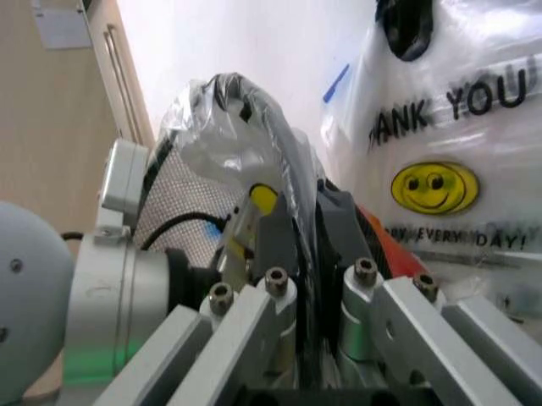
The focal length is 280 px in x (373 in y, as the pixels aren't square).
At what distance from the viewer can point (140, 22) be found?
0.80 m

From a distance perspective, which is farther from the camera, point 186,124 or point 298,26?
point 298,26

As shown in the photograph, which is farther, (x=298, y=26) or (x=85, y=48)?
(x=85, y=48)

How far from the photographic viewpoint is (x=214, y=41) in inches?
25.00

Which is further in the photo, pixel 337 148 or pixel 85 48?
pixel 85 48

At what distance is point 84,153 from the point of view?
6.074ft

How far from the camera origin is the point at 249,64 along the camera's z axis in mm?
590

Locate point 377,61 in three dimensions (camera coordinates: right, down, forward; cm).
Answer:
(15.8, -15.7, 40.1)

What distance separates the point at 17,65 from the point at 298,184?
7.250 feet

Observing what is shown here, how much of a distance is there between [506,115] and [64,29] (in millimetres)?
2338

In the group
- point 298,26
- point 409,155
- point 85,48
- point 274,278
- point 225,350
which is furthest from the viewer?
point 85,48

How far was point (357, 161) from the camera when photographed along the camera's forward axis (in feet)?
1.36

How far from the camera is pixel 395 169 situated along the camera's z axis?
440 millimetres

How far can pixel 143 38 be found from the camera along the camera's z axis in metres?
0.81

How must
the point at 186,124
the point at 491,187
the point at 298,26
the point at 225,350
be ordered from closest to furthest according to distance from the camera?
the point at 225,350 < the point at 186,124 < the point at 491,187 < the point at 298,26

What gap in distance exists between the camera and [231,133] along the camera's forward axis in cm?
15.8

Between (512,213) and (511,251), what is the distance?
0.122 ft

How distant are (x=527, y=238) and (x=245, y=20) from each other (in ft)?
1.76

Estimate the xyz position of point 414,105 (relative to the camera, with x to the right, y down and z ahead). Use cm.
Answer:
(21.1, -10.8, 39.7)

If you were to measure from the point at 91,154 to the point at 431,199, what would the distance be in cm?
210.9

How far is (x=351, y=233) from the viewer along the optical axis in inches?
4.14

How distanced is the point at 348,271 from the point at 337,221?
0.076ft

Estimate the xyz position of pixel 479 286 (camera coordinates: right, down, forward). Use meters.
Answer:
(0.287, 0.084, 0.372)
